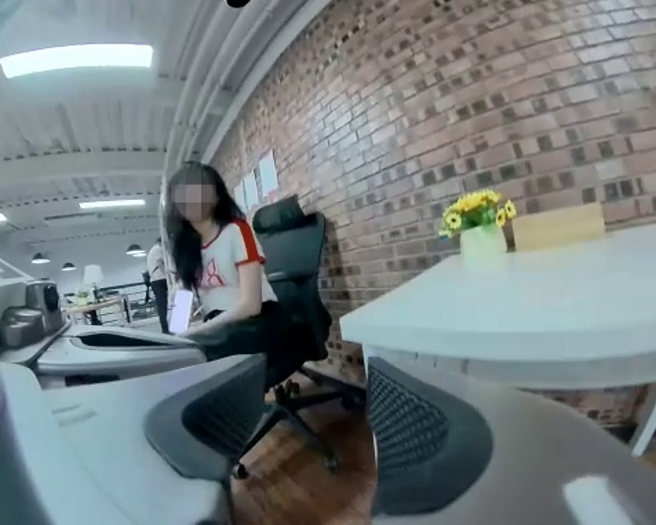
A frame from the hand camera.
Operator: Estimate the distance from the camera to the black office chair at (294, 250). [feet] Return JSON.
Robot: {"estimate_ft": 3.1}
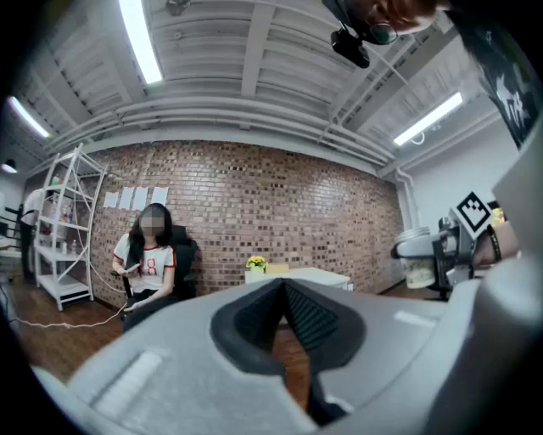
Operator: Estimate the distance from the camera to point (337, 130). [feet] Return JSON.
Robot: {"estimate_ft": 4.2}
